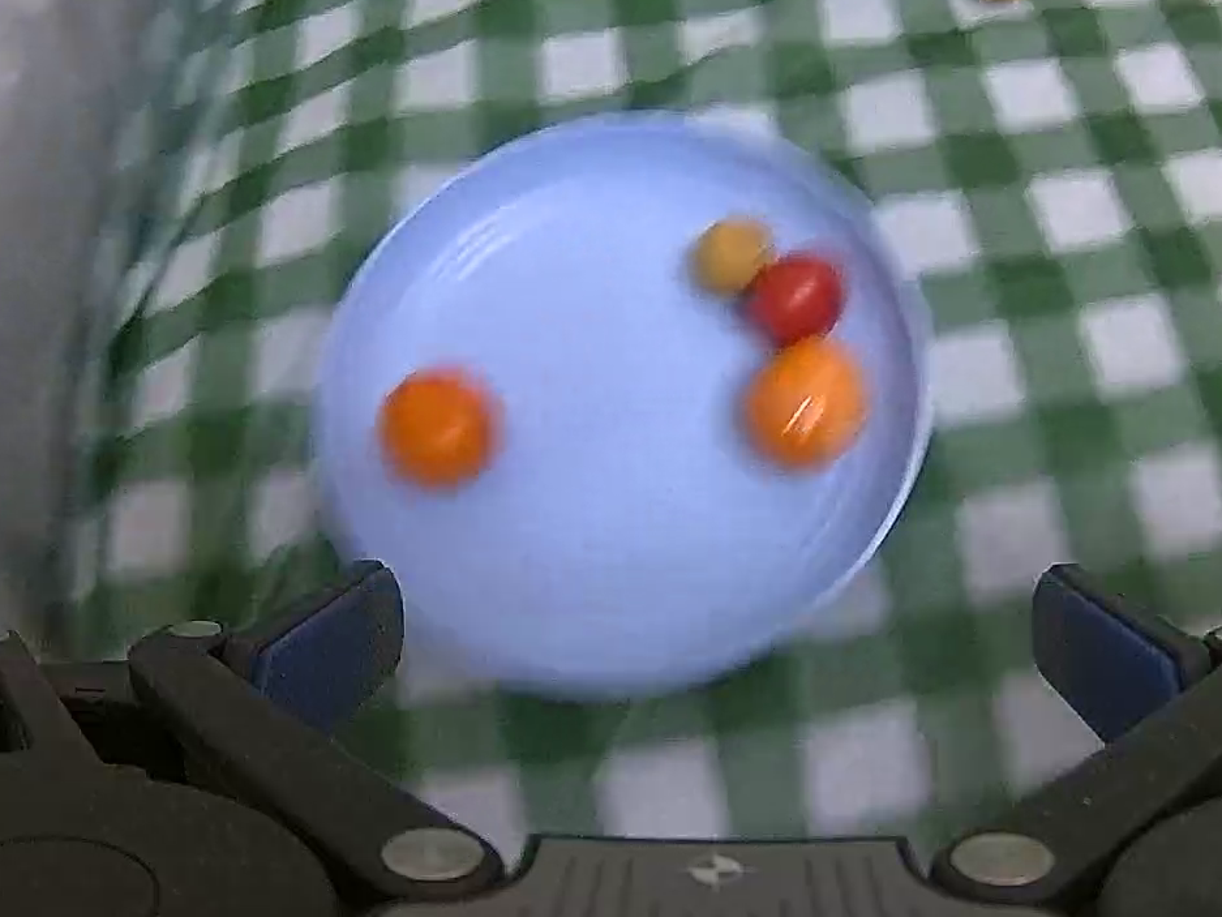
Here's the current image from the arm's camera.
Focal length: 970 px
[request] Leave the rightmost of the two items and take the other. Which one gets taken, the orange @ 434,416 or the red fruit @ 797,299?
1: the red fruit
2: the orange
[reply] 2
[request] If a card slides sideways across the lens and the red fruit @ 797,299 is still visible after the orange @ 434,416 is hidden, which side did the card come from, left or right?
1: left
2: right
[reply] 1
